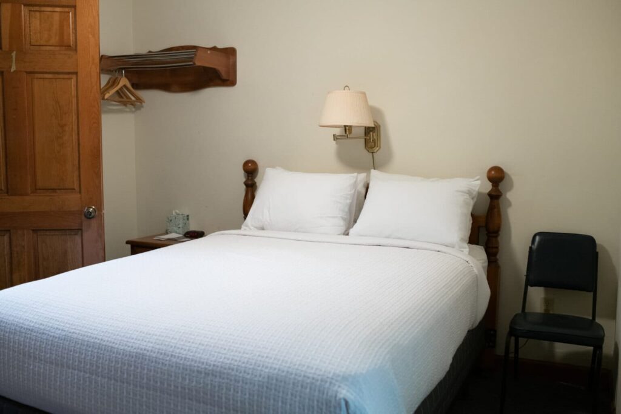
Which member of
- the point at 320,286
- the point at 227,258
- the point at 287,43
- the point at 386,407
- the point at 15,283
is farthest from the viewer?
the point at 287,43

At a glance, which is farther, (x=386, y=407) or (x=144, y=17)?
(x=144, y=17)

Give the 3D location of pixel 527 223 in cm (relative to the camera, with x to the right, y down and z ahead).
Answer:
(115, 9, 305)

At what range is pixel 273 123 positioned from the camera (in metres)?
3.67

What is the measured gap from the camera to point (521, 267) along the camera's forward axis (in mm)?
3094

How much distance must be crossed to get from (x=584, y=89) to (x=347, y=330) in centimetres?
205

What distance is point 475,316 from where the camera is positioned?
8.14 feet

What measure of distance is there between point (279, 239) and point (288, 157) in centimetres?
82

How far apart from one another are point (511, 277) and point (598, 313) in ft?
1.49

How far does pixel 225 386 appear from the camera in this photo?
1418 mm

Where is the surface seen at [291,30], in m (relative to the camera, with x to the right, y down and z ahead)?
(-0.12, -1.09, 3.56)

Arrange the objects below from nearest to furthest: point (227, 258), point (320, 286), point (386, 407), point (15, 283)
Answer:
point (386, 407) → point (320, 286) → point (227, 258) → point (15, 283)

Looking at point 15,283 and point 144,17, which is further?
point 144,17

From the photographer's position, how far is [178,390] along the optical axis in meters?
1.48

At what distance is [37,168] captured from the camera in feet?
9.77

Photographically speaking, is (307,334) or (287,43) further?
(287,43)

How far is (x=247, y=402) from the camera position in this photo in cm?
139

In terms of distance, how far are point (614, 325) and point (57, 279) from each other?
103 inches

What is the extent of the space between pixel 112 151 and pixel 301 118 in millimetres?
1390

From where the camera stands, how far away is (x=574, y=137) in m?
2.91

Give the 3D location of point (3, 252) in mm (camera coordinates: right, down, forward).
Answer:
(-1572, 233, 2951)

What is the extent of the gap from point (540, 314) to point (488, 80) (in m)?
1.24

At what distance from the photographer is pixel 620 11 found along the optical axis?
9.14 feet
